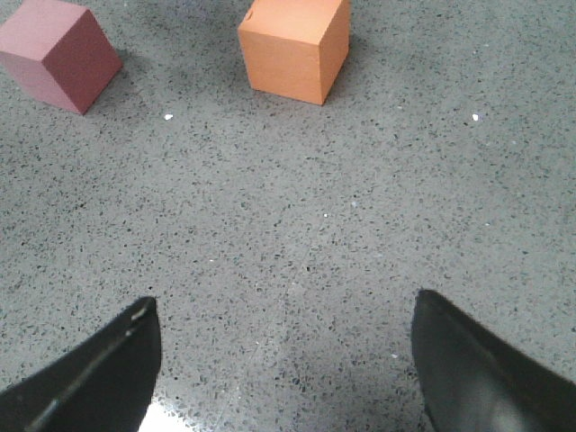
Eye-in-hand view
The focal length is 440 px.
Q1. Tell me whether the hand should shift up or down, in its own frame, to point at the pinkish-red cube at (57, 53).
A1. up

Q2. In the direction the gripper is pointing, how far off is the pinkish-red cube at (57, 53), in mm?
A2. 246

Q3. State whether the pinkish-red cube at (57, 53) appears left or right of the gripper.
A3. left

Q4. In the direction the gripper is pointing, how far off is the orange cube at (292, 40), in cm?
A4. 22.1

